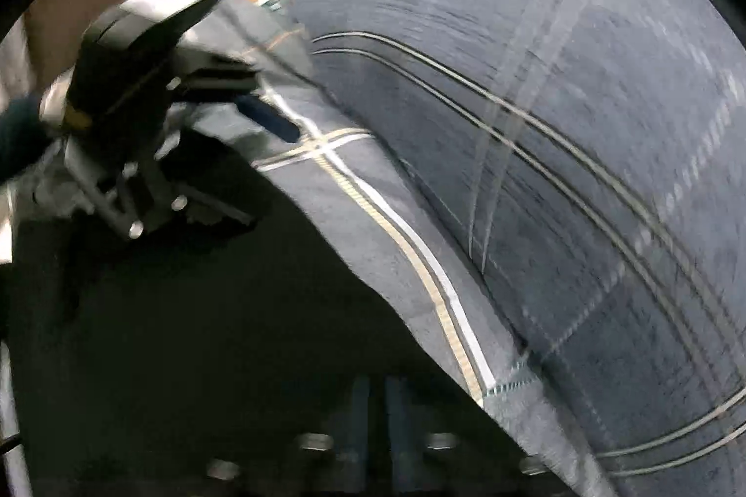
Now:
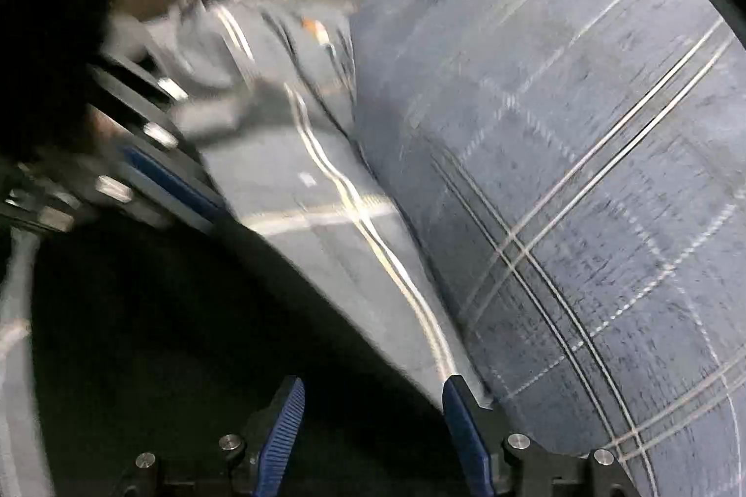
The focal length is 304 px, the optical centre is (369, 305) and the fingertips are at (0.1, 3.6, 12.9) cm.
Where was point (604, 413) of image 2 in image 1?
[704, 359]
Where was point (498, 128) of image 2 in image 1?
out of view
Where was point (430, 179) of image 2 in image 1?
[386, 80]
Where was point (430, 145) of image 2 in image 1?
[375, 45]
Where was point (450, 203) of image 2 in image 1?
[413, 95]
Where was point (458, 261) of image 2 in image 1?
[445, 166]
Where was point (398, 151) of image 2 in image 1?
[354, 71]
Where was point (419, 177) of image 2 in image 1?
[376, 84]
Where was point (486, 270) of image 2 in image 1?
[479, 163]
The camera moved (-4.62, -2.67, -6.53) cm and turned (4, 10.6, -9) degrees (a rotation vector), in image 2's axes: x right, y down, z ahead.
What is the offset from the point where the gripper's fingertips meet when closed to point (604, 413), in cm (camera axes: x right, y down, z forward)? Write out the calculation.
Same point in image 1: (704, 359)
Lens distortion: too large to triangulate
Depth by eye ≈ 13.5 cm
Right of the camera ≈ 14.3 cm
Down from the camera ≈ 6.6 cm
From the fingertips = (right, down, depth) − fingertips = (14.3, 6.6, 13.5) − (0.1, 3.6, 12.9) = (14.2, 3.0, 0.6) cm
Would closing now pinch that exact spot? no
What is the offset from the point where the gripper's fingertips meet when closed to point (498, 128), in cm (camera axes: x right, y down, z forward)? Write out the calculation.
Same point in image 1: out of view, so can't triangulate
Depth by eye ≈ 17.4 cm
Right of the camera ≈ 9.1 cm
Down from the camera ≈ -12.5 cm
From the fingertips = (right, down, depth) − fingertips = (9.1, -12.5, 17.4) − (0.1, 3.6, 12.9) = (9.0, -16.1, 4.5) cm
Would closing now pinch that exact spot? no
